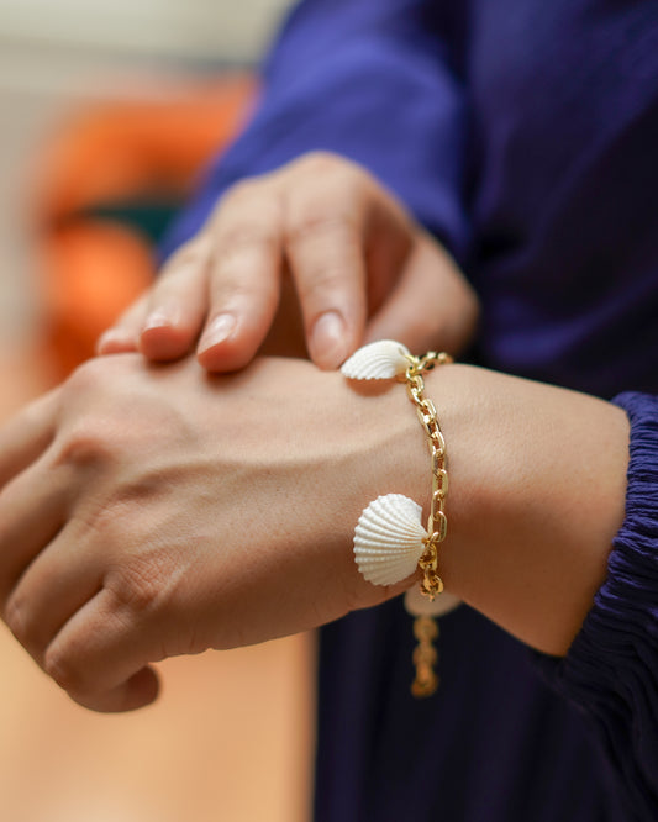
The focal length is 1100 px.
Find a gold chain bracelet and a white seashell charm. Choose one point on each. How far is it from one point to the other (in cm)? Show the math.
Gold chain bracelet: at (400, 514), depth ~ 25.5 cm
White seashell charm: at (389, 539), depth ~ 25.2 cm
Offset across the image ~ 0.6 cm
Depth offset = 25.5 - 25.2 = 0.3 cm
Distance = sqrt(offset across the image**2 + depth offset**2) = sqrt(0.6**2 + 0.3**2) = 0.7 cm
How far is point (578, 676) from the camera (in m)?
0.260
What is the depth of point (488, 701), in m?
0.330
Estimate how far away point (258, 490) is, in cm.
26.3
